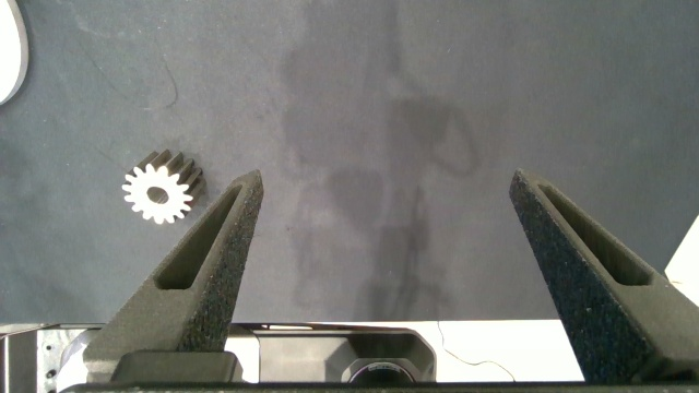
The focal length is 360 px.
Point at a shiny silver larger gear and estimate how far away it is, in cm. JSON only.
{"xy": [164, 186], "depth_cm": 25.9}
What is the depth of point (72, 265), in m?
0.329
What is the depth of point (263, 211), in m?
0.308
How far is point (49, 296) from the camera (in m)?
0.346
